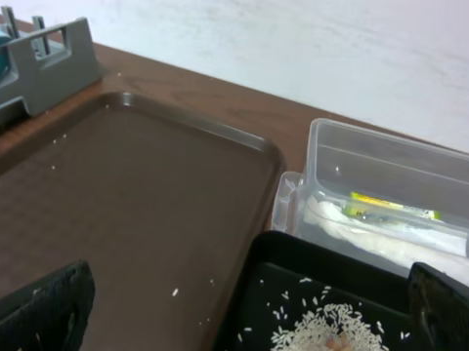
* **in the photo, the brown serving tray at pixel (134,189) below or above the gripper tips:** above
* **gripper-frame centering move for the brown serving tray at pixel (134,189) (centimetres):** left by 13.0, then down by 9.6
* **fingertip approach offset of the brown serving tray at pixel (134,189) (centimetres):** 25.1
